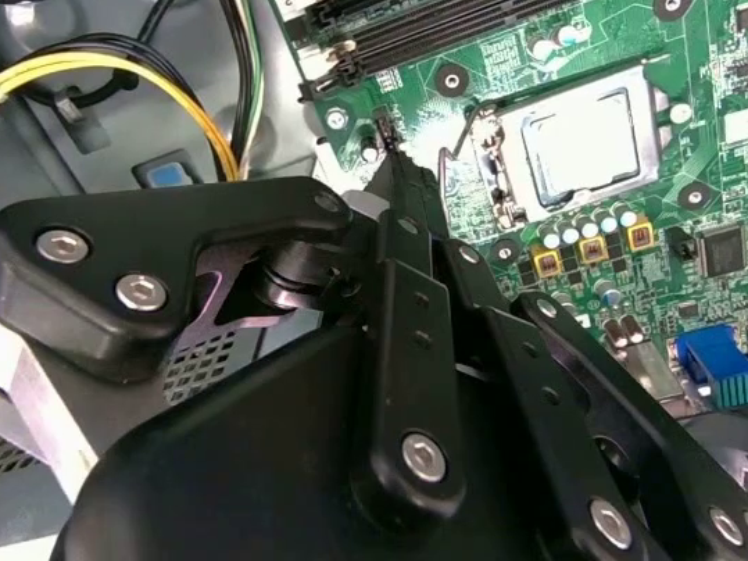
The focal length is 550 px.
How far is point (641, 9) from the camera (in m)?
0.18
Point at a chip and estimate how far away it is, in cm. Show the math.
Pixel: (720, 247)
Opposite edges: (700, 256), (745, 247)
Apparent size = sqrt((745 - 700)^2 + (256 - 247)^2) = 46 px
Actual size ≈ 1.7 cm
Depth = focal length * actual size / apparent size = 550 * 1.7 / 46 = 20.3 cm
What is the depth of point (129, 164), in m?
0.23
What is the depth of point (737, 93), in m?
0.19
